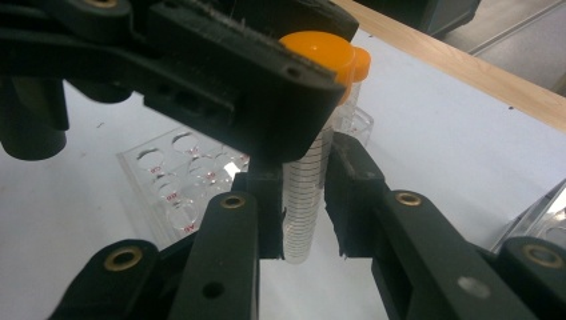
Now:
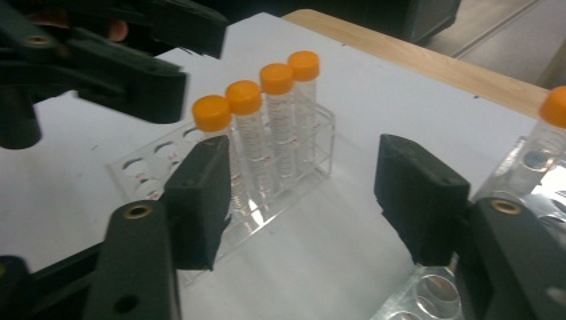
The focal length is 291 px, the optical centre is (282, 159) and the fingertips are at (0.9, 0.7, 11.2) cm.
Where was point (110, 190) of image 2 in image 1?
[121, 180]
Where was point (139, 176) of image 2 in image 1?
[155, 170]
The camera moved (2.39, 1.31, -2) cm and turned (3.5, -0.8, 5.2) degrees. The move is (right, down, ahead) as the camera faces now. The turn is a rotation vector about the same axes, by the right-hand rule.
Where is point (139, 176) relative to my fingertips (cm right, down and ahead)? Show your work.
Same point in image 1: (155, 170)
Lens distortion: small
With the camera's turn undone = (155, 170) rotated by (-3.5, 0.8, -5.2) degrees = (161, 199)
Shift in y = 199 - 176 = 23 px
Pixels from centre = 199 - 159 = 40 px
Depth = (focal length × move down - pixels from centre × move ahead) / shift = (291 × 1.31 - 40 × (-2)) / 23 = (381.21 - (-80)) / 23 = 461.21 / 23 = 20.1 cm
Right of the camera = (x - centre x) × depth / focal length = (139 - 282) × 20.1 / 291 = -9.9 cm
Down from the camera = (y - centre y) × depth / focal length = (176 - 159) × 20.1 / 291 = 1.2 cm
From the fingertips = (right, down, depth) - fingertips = (-9.9, 1.2, 20.1) - (0.9, 0.7, 11.2) = (-10.8, 0.5, 8.9) cm
If I closed now, would that point be between the fingertips? no
